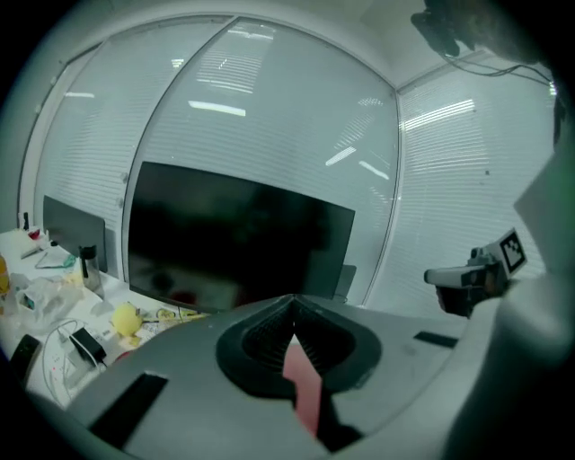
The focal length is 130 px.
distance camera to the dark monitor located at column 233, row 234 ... 30.1 cm.
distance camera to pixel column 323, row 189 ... 54.1 cm.
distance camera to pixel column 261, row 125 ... 43.3 cm.
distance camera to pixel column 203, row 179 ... 27.2 cm.
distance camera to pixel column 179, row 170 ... 25.3 cm.
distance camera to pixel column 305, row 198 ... 33.8 cm.
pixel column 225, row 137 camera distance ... 40.5 cm.
